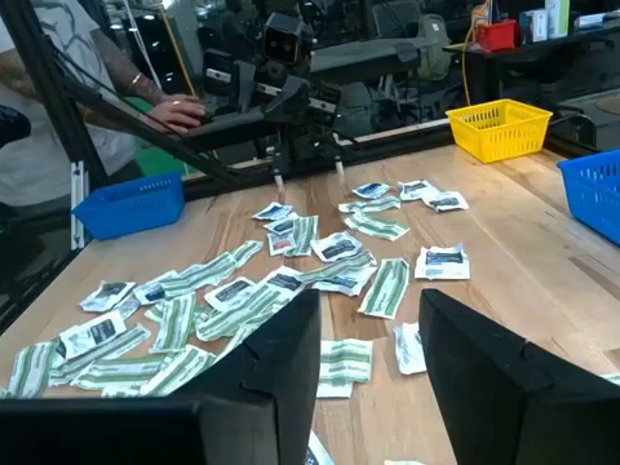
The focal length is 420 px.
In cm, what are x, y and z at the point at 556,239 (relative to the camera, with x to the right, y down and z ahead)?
(24.0, 0.7, 39.4)

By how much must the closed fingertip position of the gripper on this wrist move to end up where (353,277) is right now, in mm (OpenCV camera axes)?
(26, 25, 305)

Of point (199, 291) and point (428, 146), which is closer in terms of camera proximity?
point (199, 291)

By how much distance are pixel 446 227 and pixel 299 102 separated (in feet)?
0.800

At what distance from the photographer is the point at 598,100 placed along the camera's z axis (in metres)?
3.384

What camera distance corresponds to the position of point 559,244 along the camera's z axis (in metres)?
0.383

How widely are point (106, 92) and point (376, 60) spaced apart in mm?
617

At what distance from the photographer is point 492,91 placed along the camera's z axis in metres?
2.463

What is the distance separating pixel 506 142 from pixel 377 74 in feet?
1.714

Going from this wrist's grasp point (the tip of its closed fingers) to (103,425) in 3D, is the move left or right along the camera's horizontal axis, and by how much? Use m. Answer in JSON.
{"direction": "left", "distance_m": 0.034}

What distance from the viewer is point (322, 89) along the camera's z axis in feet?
1.778

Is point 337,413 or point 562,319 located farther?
point 562,319

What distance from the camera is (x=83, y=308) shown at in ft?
1.564

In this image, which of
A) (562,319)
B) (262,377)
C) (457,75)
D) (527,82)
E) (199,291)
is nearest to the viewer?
(262,377)

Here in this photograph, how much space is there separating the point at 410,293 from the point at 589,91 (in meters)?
4.094

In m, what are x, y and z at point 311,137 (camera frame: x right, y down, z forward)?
(0.004, -0.165, 0.731)

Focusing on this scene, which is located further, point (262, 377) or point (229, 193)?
point (229, 193)

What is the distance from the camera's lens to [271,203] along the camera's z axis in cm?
64.8

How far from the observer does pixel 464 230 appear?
44.9 cm

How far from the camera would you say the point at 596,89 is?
347.3cm

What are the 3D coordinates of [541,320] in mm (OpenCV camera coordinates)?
(174, 66, 303)

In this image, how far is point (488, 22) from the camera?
2.127 m

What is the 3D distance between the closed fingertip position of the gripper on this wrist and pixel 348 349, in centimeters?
22.4

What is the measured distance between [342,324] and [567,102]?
4005 mm

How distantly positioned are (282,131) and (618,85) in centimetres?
403.9

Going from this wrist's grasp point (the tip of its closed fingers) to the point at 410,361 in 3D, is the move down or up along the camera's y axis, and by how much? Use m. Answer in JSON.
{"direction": "down", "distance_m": 0.073}

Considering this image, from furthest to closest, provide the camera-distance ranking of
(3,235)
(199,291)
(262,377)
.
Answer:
(3,235), (199,291), (262,377)
